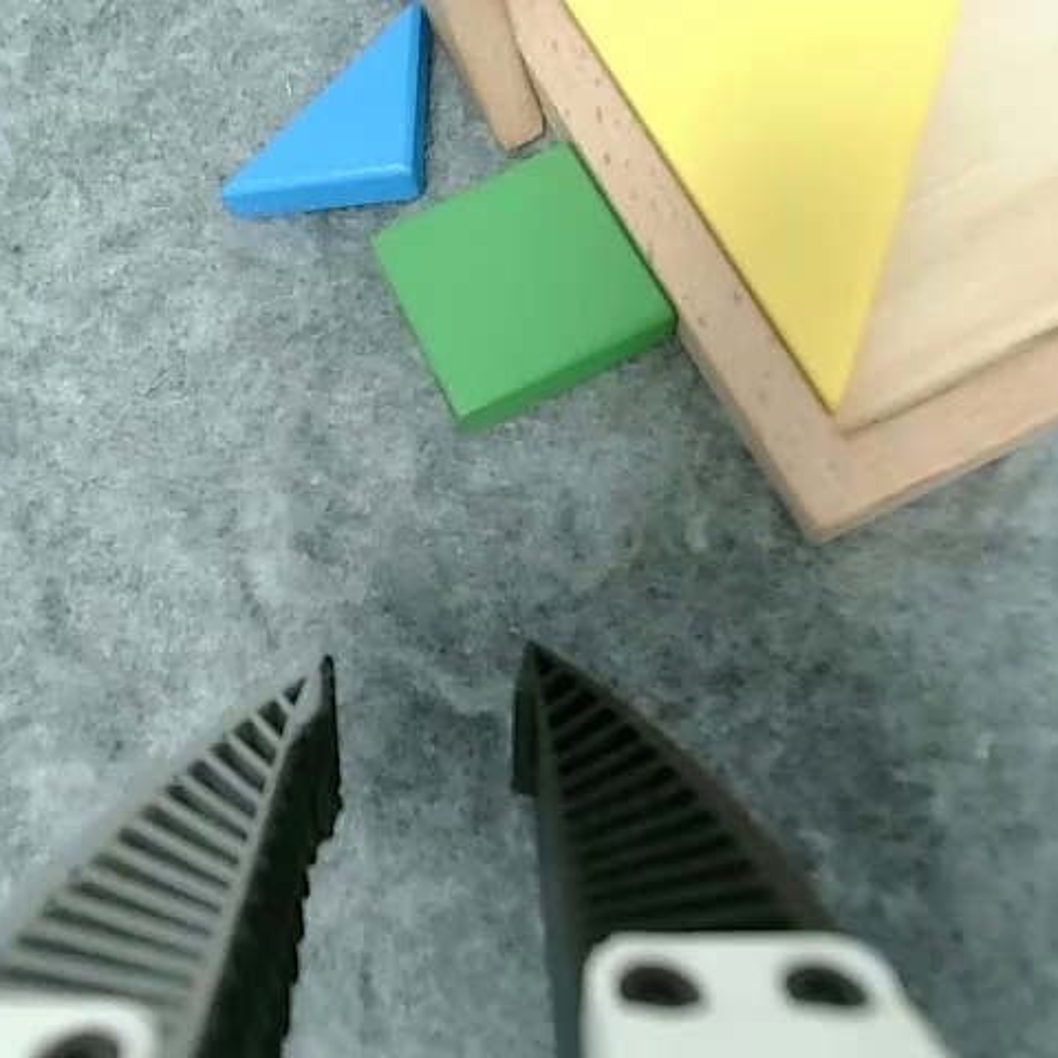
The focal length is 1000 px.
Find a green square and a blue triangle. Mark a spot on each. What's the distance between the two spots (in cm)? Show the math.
Green square: at (523, 285), depth ≈ 15.1 cm
Blue triangle: at (342, 144), depth ≈ 16.2 cm
Offset across the image ≈ 3.8 cm
Depth offset = 16.2 − 15.1 = 1.1 cm
Distance = √(offset across the image² + depth offset²) = √(3.8² + 1.1²) = 4.0 cm
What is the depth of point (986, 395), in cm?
12.9
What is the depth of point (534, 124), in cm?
16.4
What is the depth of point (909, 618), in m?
0.134
